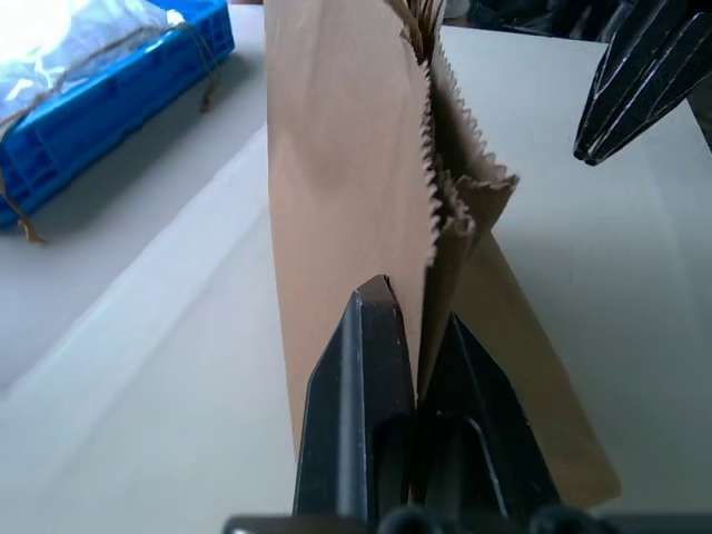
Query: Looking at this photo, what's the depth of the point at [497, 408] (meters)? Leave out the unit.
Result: 0.062
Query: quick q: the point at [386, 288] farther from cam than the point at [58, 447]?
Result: nope
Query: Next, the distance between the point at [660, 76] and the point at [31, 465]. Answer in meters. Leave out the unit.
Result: 0.263
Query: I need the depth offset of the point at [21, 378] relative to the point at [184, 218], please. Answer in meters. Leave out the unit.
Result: -0.082
